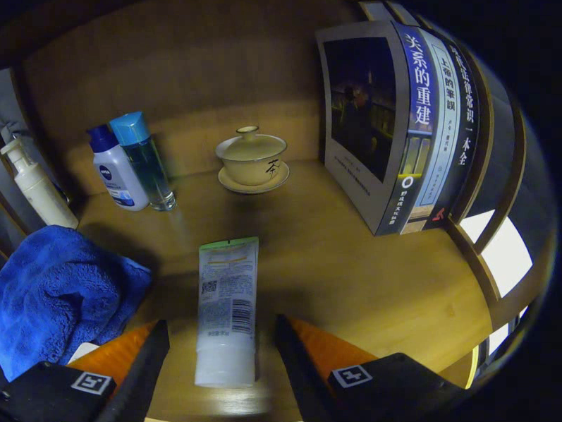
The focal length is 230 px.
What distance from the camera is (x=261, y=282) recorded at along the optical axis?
19.6 centimetres

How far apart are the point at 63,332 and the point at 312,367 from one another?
0.495 ft

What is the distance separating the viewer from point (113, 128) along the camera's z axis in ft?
0.613

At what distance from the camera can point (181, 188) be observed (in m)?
0.330

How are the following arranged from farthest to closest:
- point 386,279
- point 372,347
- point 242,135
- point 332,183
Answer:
1. point 332,183
2. point 242,135
3. point 386,279
4. point 372,347

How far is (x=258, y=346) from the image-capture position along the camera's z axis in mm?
145

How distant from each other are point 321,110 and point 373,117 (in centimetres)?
15.0

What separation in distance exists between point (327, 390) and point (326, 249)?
0.563 feet

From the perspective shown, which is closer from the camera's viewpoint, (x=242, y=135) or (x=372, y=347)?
(x=372, y=347)

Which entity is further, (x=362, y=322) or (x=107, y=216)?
(x=107, y=216)

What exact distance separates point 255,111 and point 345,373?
34.9cm

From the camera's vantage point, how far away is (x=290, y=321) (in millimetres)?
137

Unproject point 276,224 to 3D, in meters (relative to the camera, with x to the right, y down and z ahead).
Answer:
(-0.005, 0.017, 0.261)

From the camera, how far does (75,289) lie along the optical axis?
9.2 cm

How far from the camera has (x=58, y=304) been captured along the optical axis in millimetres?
79

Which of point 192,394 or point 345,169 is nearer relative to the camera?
point 192,394

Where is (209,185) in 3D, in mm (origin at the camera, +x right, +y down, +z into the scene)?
(-105, -46, 332)

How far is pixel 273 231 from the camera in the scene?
0.252 m

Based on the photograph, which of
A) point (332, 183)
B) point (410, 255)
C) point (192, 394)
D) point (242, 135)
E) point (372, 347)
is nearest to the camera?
point (192, 394)

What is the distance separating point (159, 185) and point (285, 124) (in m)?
0.214

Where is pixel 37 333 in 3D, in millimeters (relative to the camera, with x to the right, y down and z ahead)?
(-152, 91, 62)

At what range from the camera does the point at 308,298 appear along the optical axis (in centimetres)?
18.2

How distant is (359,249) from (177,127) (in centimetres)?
30.7
